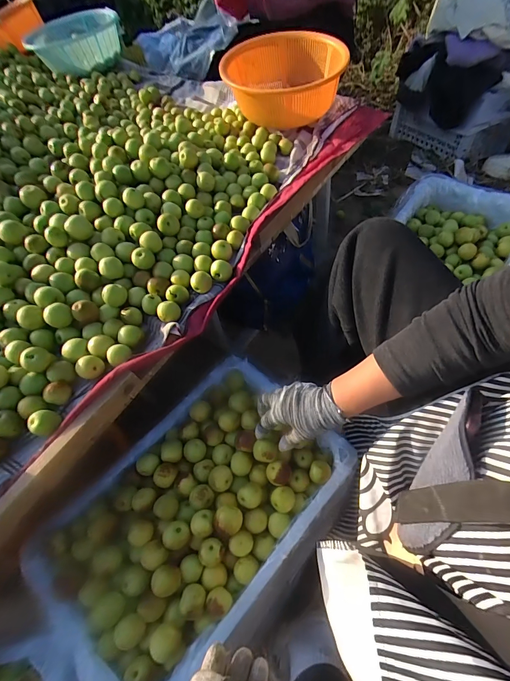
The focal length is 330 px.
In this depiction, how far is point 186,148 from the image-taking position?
63.0 centimetres

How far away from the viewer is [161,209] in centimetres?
58.8

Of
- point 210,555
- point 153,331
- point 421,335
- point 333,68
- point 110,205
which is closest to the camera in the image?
point 421,335

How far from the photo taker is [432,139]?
4.351 ft

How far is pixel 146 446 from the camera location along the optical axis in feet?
1.735

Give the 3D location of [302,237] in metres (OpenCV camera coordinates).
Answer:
(0.120, -0.249, 0.797)

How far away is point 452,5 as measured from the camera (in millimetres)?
1149

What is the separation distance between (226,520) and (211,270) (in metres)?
0.366

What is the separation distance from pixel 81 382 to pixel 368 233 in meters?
0.448

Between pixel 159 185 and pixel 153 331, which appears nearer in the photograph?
pixel 153 331

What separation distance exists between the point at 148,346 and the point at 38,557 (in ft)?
1.016

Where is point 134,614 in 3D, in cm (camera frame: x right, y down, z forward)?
(-14.8, 34.2, 40.6)

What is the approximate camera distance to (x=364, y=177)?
118.6cm

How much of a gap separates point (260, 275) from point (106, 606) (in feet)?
2.144

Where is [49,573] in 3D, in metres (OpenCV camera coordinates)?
(-0.264, 0.304, 0.436)

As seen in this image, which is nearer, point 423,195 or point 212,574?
point 212,574

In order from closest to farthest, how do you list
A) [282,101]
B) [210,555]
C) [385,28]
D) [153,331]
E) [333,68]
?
[210,555], [153,331], [282,101], [333,68], [385,28]

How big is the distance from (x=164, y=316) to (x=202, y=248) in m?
0.138

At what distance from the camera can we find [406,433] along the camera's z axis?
1.221 ft

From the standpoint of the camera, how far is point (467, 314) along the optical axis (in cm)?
30.2

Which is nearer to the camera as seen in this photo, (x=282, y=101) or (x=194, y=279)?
(x=194, y=279)

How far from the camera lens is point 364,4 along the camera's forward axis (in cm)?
182.6

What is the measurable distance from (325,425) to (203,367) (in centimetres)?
49.6
